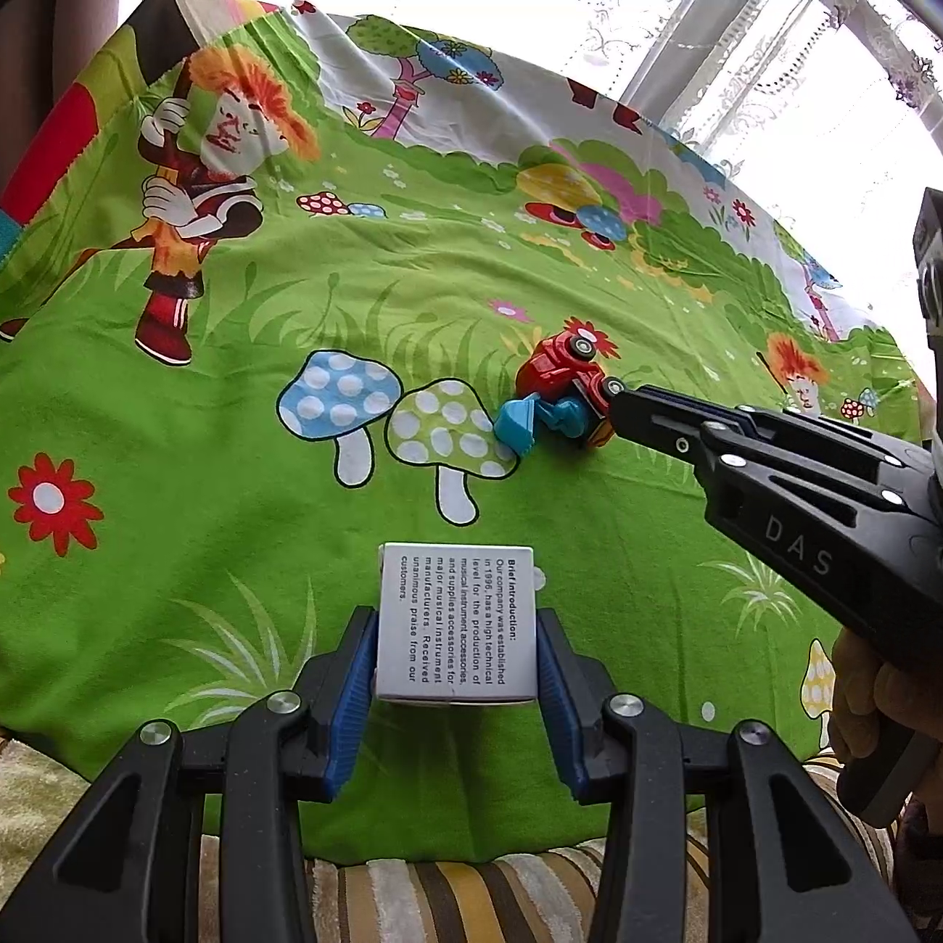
**In the image, to move the small white box at 458,607 to the green cartoon cloth at 316,240, is the direction down or up?**
up

**If the robot picked up the small white box at 458,607 and set it down at the green cartoon cloth at 316,240, would the object move farther from the camera or closer to the camera?**
farther

**Going by the image alone, is the small white box at 458,607 on the right or the left of the green cartoon cloth at 316,240?**
right

**is the small white box at 458,607 narrow enough for a gripper opening of 0.66 in? True or false?**
false

